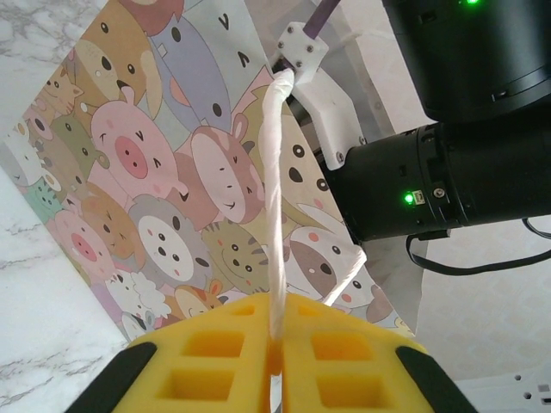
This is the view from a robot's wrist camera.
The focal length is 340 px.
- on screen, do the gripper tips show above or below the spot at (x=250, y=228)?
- In the shot, the gripper tips are below the spot at (x=250, y=228).
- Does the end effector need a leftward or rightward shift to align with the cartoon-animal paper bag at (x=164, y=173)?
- The side of the gripper that the cartoon-animal paper bag at (x=164, y=173) is on is the left.
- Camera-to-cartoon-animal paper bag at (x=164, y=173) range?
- The cartoon-animal paper bag at (x=164, y=173) lies at roughly 19.4 cm from the camera.
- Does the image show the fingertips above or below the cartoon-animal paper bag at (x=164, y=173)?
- In the image, the fingertips are below the cartoon-animal paper bag at (x=164, y=173).
